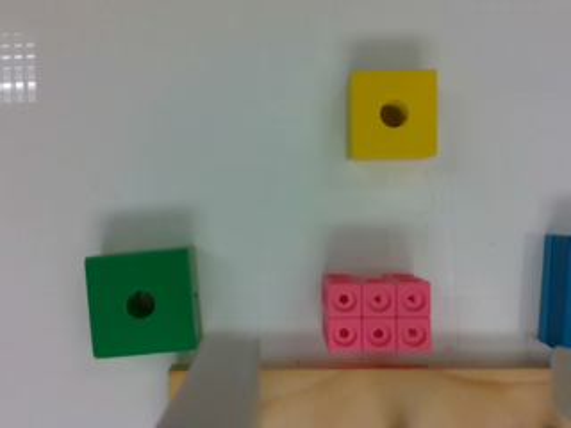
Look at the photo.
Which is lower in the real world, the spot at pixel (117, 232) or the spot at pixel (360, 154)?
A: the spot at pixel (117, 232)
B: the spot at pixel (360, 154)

A

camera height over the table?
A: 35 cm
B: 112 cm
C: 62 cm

A

